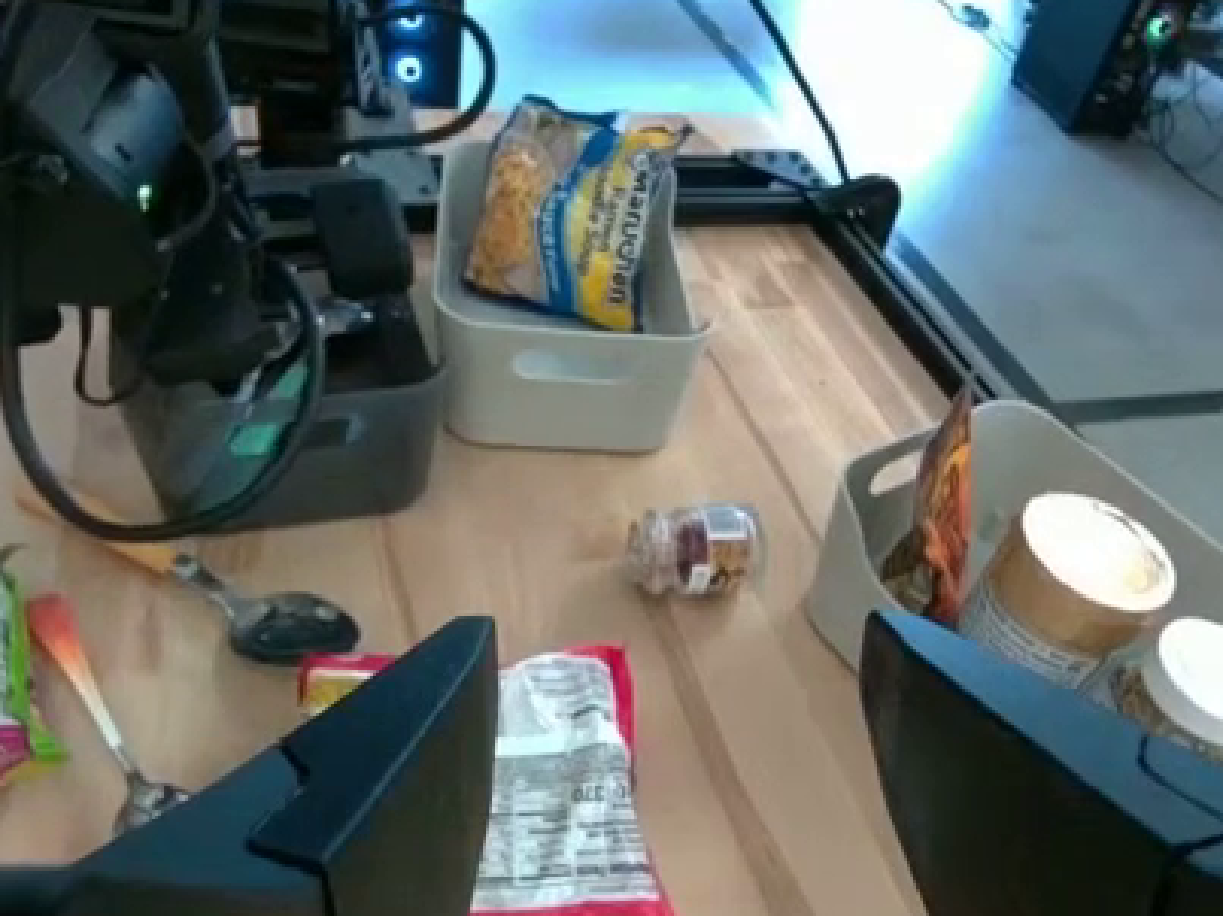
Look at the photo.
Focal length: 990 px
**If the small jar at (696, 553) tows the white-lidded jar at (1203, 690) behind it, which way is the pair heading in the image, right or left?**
Left.

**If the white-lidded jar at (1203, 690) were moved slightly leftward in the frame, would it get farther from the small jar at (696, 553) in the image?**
No.

